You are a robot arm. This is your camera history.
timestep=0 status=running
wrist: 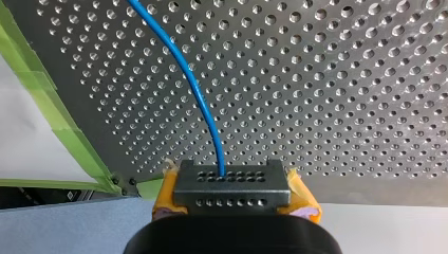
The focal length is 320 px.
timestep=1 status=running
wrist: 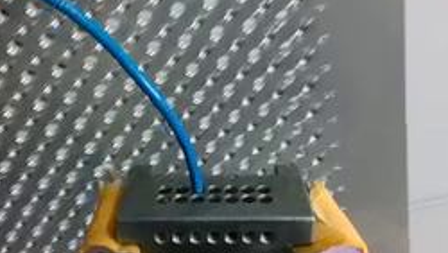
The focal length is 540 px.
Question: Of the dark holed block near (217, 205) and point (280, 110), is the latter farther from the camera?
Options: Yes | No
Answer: Yes

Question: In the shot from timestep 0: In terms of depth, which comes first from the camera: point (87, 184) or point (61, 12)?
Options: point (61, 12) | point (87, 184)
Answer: point (61, 12)

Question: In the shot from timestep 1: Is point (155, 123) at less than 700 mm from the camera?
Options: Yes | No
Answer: Yes

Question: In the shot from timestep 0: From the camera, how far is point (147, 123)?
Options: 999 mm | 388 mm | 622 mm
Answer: 388 mm

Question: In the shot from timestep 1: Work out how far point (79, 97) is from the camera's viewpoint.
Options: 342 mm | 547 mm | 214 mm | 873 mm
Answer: 342 mm

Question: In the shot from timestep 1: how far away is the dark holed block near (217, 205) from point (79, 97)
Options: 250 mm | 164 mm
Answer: 250 mm

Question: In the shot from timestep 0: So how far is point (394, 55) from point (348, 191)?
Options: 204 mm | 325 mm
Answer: 204 mm

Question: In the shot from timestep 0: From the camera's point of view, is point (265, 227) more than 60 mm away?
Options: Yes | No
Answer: Yes

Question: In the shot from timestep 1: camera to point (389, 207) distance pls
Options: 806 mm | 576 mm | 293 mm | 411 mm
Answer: 411 mm

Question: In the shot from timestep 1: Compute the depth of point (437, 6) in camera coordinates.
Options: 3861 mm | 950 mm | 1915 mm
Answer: 950 mm

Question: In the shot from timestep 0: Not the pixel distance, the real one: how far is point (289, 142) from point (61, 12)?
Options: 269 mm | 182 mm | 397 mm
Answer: 269 mm

